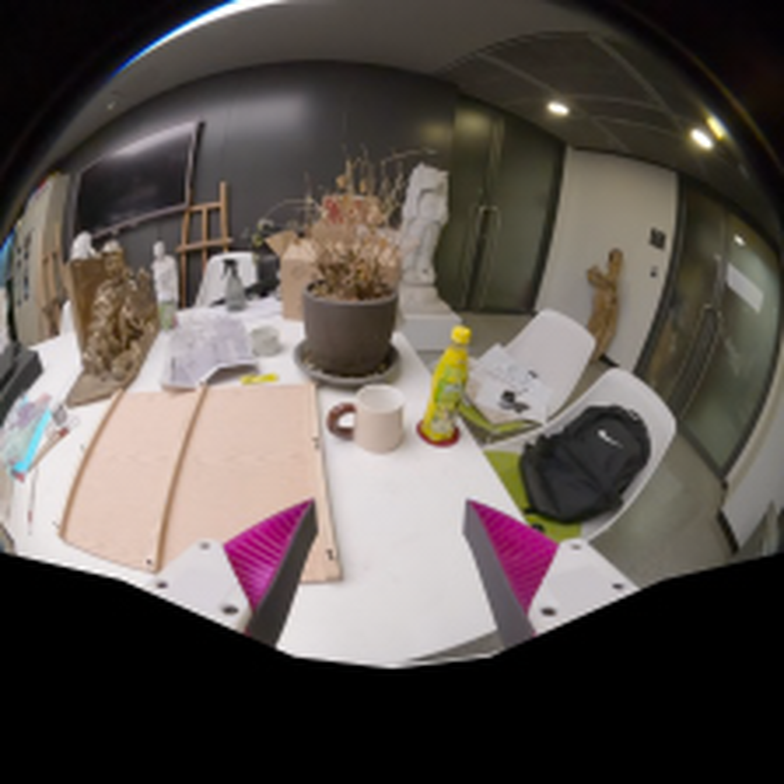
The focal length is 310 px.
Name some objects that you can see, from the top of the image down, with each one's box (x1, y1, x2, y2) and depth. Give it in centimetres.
1. potted dried plant: [301, 154, 410, 378], 60.4 cm
2. white plaster statue: [402, 164, 448, 287], 203.0 cm
3. wooden easel: [175, 182, 234, 308], 198.8 cm
4. cardboard box: [280, 238, 402, 322], 87.9 cm
5. white plaster statue: [154, 242, 178, 301], 180.9 cm
6. wooden statue: [588, 248, 623, 360], 248.4 cm
7. white chair: [192, 252, 256, 308], 166.7 cm
8. white chair: [462, 308, 595, 434], 126.5 cm
9. yellow bottle: [420, 326, 472, 444], 50.5 cm
10. white mug: [252, 326, 280, 357], 76.6 cm
11. white chair: [486, 368, 676, 539], 87.4 cm
12. white mug: [326, 385, 406, 455], 50.5 cm
13. wooden board: [60, 385, 340, 581], 41.9 cm
14. black backpack: [522, 406, 651, 522], 78.9 cm

